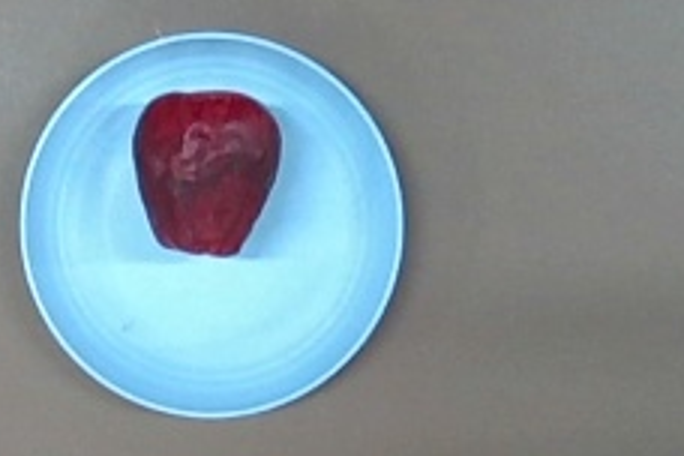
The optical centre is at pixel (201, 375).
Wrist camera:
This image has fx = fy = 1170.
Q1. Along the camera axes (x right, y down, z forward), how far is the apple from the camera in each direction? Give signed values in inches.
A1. (0.1, -3.9, 21.8)

